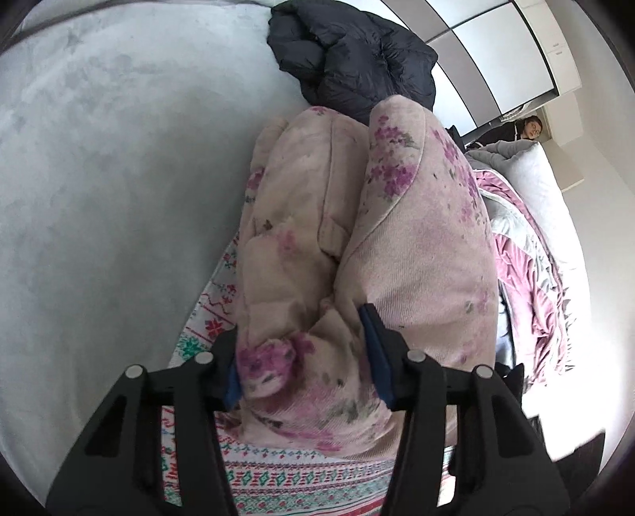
The real-world distance between point (442, 318) and point (176, 328) is approximately 6.7 inches.
The scene depth at point (234, 81) is 10.2 inches.
Of point (110, 335) and point (176, 328), the one sitting further away is point (176, 328).
